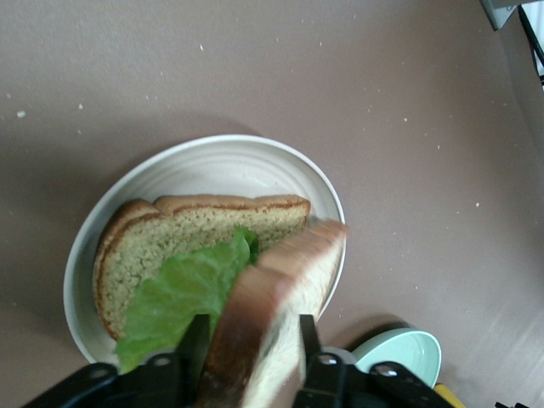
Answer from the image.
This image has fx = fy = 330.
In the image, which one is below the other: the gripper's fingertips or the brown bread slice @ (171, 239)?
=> the gripper's fingertips
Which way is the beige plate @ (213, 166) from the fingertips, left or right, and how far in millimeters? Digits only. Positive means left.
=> +29
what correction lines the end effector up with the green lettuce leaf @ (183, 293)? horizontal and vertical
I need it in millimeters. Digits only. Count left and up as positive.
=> (+38, +16)
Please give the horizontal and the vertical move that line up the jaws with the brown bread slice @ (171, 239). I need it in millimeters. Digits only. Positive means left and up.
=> (+52, +40)
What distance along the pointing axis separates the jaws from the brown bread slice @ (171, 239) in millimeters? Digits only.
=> 36
